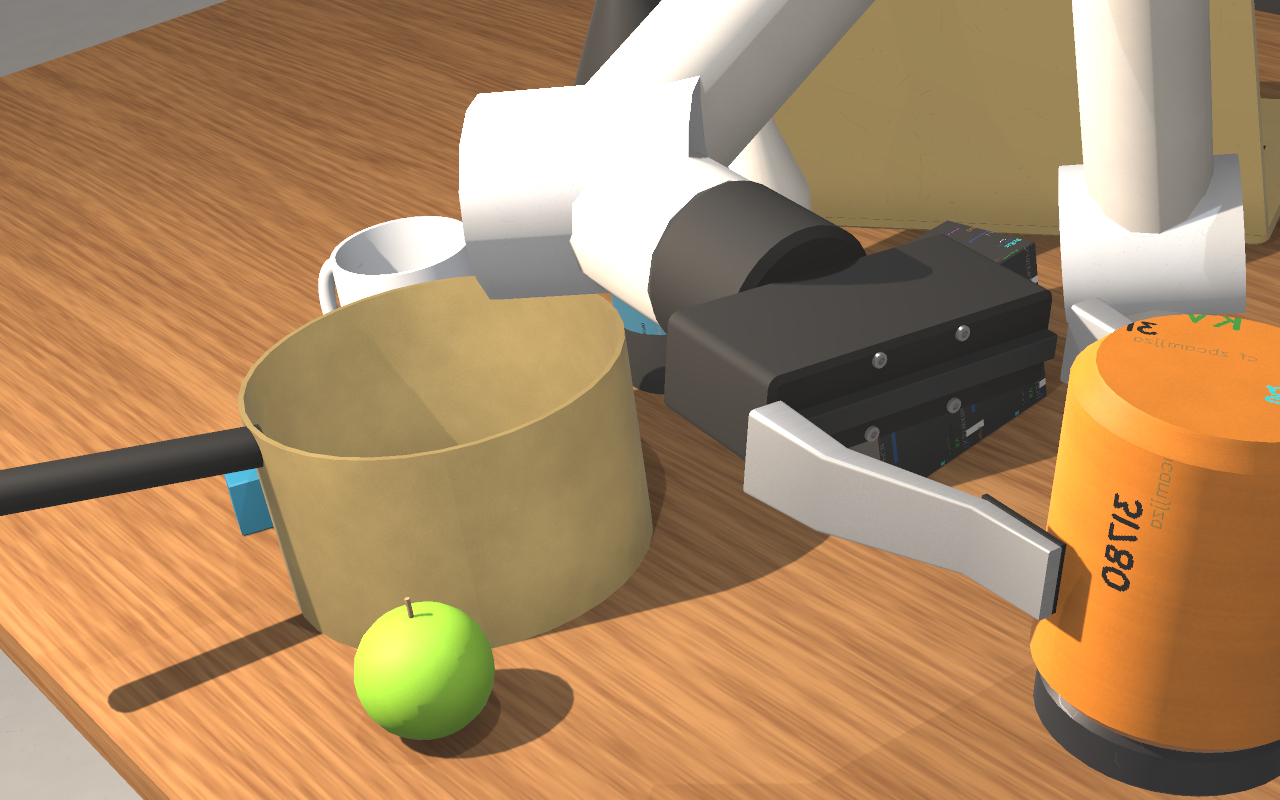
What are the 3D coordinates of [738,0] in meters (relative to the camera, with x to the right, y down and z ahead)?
(0.035, -0.142, 0.779)

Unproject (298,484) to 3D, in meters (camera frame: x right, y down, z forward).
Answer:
(-0.166, 0.041, 1.064)

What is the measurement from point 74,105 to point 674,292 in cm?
136.0

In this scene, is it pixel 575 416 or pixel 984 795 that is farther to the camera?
pixel 575 416

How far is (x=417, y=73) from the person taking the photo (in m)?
1.886

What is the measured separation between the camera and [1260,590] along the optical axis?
0.552 metres

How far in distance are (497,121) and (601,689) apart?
359mm

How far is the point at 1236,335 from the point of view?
1.929 ft

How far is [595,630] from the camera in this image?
3.563 ft

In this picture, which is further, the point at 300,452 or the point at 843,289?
the point at 300,452

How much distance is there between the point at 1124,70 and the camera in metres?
0.952

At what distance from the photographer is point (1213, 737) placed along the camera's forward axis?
1.883 ft

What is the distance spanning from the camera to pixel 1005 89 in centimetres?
134.6

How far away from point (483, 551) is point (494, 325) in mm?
192

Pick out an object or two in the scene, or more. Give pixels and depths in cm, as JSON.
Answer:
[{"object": "pot", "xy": [430, 515], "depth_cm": 104.6}]

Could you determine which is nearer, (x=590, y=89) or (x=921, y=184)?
(x=590, y=89)

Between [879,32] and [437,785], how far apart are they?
0.591 metres

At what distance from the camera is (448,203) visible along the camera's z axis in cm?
161.3
